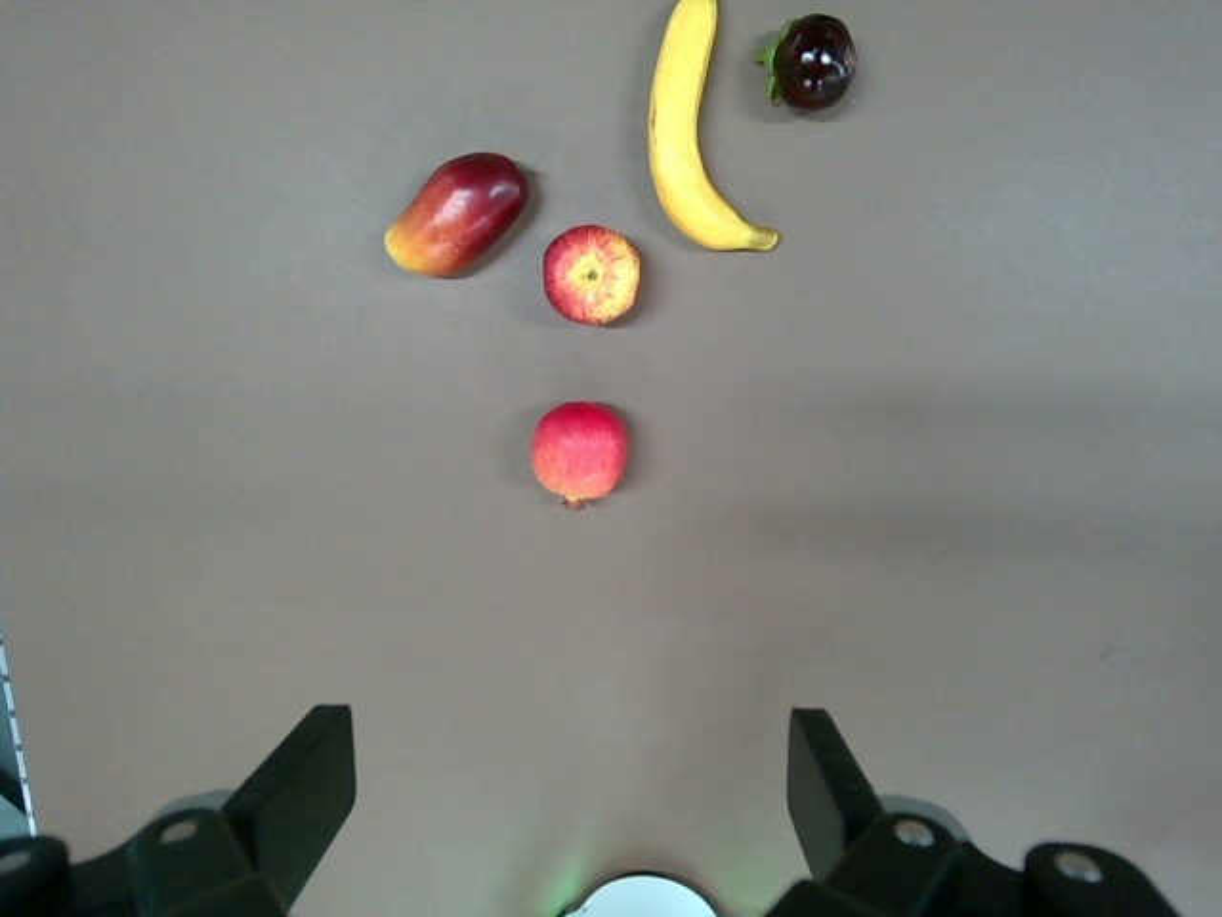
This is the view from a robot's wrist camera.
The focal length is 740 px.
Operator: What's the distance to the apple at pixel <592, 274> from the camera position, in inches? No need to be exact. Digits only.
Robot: 21
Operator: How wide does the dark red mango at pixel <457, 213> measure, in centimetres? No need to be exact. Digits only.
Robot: 7
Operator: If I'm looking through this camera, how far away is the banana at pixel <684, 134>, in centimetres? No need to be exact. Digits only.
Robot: 54
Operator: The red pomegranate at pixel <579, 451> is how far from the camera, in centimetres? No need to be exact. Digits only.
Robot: 57
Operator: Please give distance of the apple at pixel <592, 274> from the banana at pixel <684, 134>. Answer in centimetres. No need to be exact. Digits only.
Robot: 12
